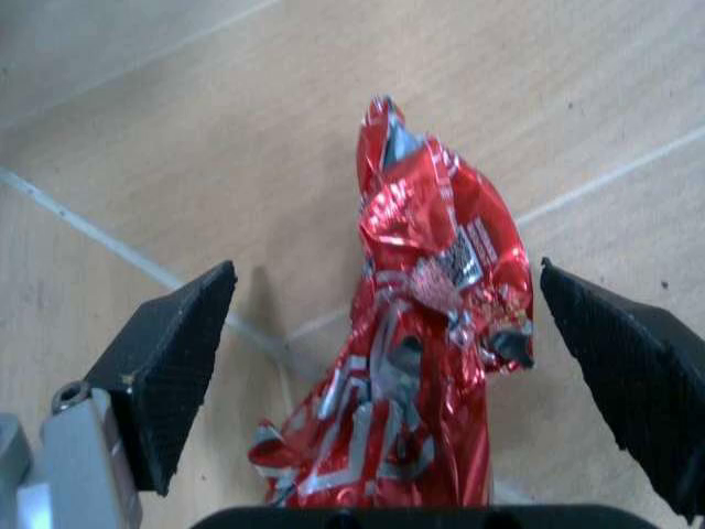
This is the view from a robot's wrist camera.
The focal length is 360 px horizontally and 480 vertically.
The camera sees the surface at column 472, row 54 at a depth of 16.6 cm.
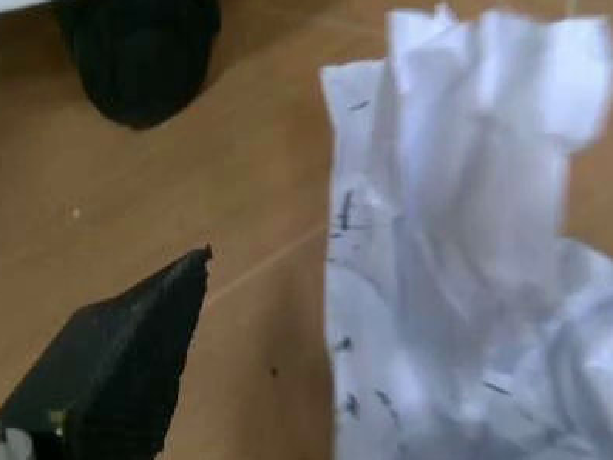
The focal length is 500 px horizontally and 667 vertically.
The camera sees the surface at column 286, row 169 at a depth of 20.9 cm.
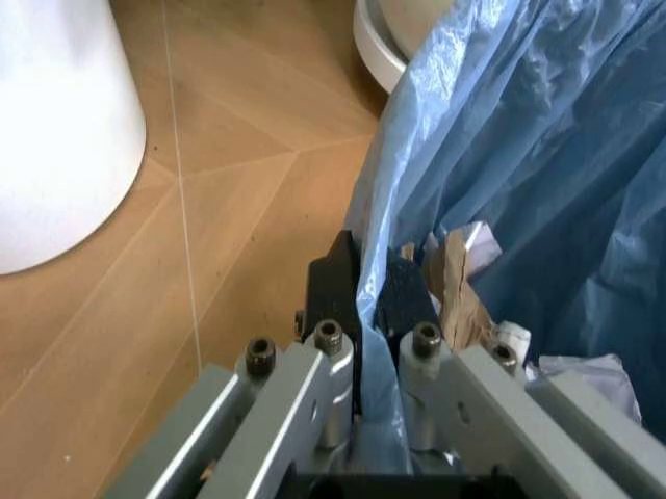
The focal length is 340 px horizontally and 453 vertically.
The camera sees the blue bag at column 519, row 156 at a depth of 18.3 cm.
